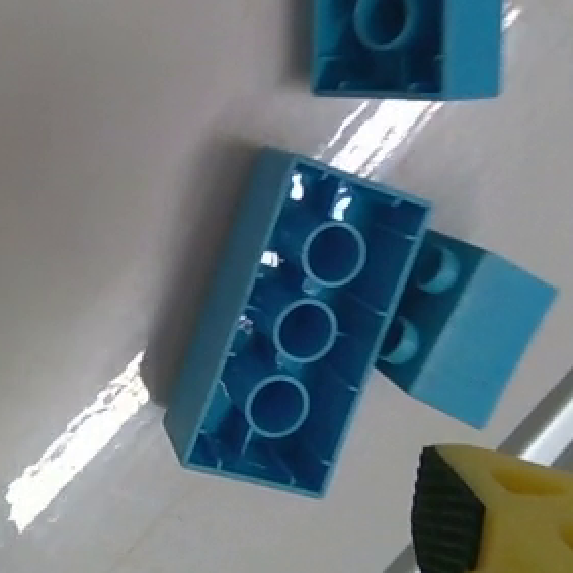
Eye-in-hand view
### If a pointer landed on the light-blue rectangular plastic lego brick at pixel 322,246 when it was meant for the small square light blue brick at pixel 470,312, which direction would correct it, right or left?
Right.

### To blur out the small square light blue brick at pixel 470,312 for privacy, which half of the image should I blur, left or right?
Right.

